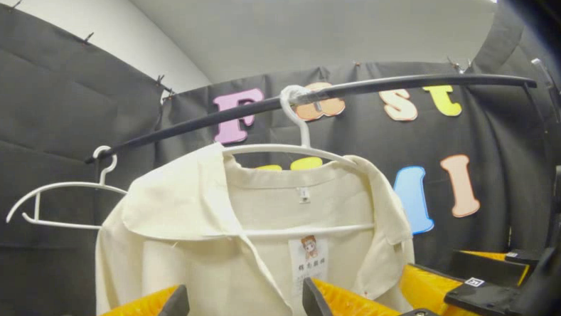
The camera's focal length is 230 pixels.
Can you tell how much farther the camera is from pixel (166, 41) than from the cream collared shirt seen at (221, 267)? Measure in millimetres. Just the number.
1769
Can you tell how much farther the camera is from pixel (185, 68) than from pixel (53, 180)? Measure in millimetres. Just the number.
1751
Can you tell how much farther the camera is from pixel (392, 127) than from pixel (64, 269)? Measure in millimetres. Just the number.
483
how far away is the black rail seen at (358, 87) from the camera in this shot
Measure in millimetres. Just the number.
283
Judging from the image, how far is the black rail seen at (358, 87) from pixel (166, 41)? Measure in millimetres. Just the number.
2499
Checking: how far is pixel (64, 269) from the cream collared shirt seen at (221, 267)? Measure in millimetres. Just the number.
835
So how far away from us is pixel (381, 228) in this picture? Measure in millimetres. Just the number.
259
